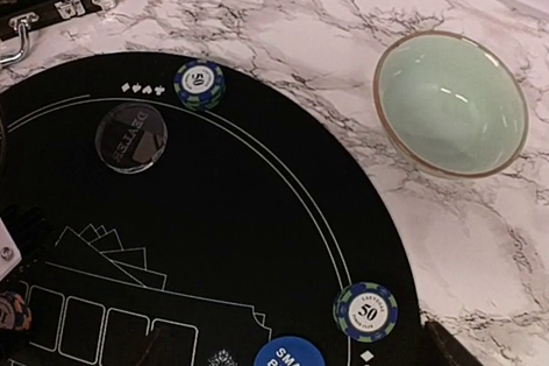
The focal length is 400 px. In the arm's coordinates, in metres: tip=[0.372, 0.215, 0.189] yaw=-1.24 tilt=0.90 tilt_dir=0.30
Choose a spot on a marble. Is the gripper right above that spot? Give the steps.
Marble: pixel (541, 259)
Going straight down, the gripper lands at: (286, 335)
Offset right in the picture ≈ 0.210 m
Offset up in the picture ≈ 0.039 m
Picture right, in the arm's axes = (cos(yaw), sin(yaw)) = (cos(-1.24), sin(-1.24)) = (0.325, -0.946)
Picture up, in the arm's axes = (-sin(yaw), cos(yaw)) = (0.946, 0.325)
Move = offset right × picture right + offset up × picture up = 0.210 × (0.325, -0.946) + 0.039 × (0.946, 0.325) = (0.105, -0.186) m
Target = tip + move = (0.372, 0.215) + (0.105, -0.186) = (0.477, 0.029) m
Length of the move = √(0.105² + (-0.186)²) = 0.214 m
Lined up (within 0.02 m)? 0.214 ≥ 0.02, so no
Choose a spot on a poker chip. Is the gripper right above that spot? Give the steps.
Poker chip: pixel (365, 308)
Going straight down, the gripper lands at: (286, 335)
Offset right in the picture ≈ 0.052 m
Offset up in the picture ≈ 0.016 m
Picture right, in the arm's axes = (cos(yaw), sin(yaw)) = (cos(-1.24), sin(-1.24)) = (0.325, -0.946)
Picture up, in the arm's axes = (-sin(yaw), cos(yaw)) = (0.946, 0.325)
Move = offset right × picture right + offset up × picture up = 0.052 × (0.325, -0.946) + 0.016 × (0.946, 0.325) = (0.032, -0.044) m
Target = tip + move = (0.372, 0.215) + (0.032, -0.044) = (0.404, 0.171) m
Length of the move = √(0.032² + (-0.044)²) = 0.054 m
Lined up (within 0.02 m)? 0.054 ≥ 0.02, so no
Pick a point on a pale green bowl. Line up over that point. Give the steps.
Pale green bowl: pixel (450, 104)
Going straight down, the gripper lands at: (286, 335)
Offset right in the picture ≈ 0.132 m
Offset up in the picture ≈ 0.165 m
Picture right, in the arm's axes = (cos(yaw), sin(yaw)) = (cos(-1.24), sin(-1.24)) = (0.325, -0.946)
Picture up, in the arm's axes = (-sin(yaw), cos(yaw)) = (0.946, 0.325)
Move = offset right × picture right + offset up × picture up = 0.132 × (0.325, -0.946) + 0.165 × (0.946, 0.325) = (0.199, -0.071) m
Target = tip + move = (0.372, 0.215) + (0.199, -0.071) = (0.571, 0.144) m
Length of the move = √(0.199² + (-0.071)²) = 0.211 m
Lined up before the move (within 0.02 m)? 0.211 ≥ 0.02, so no
